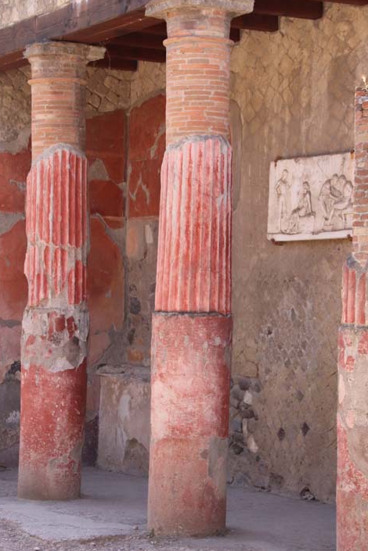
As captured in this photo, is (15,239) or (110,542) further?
(15,239)

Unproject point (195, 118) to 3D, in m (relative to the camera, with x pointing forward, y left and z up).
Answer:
(7.70, -0.07, 0.94)

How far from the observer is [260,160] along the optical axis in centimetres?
959

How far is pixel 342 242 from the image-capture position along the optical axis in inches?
346

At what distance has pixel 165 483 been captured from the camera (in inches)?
300

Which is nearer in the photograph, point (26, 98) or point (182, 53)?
point (182, 53)

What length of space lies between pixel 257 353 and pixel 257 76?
2.09 m

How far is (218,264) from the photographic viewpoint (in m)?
7.71

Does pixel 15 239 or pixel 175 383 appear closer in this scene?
pixel 175 383

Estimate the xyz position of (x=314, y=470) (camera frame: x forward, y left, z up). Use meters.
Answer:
(8.98, -0.91, -1.36)

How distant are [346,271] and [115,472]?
4.87 metres

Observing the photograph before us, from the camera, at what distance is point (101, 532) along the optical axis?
7847mm

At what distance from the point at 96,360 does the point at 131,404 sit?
0.71m

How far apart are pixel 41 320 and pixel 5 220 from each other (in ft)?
6.02

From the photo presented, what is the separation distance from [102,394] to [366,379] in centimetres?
511

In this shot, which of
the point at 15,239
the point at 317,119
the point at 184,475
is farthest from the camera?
the point at 15,239

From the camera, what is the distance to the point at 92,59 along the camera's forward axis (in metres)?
9.28

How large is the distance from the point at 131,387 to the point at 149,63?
2.76 metres

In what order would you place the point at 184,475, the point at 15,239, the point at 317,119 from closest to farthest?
the point at 184,475
the point at 317,119
the point at 15,239

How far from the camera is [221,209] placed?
773cm

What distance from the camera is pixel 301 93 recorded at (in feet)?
30.2

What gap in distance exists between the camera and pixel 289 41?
30.6 feet

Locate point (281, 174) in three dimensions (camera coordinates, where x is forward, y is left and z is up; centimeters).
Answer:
(928, -70, 73)
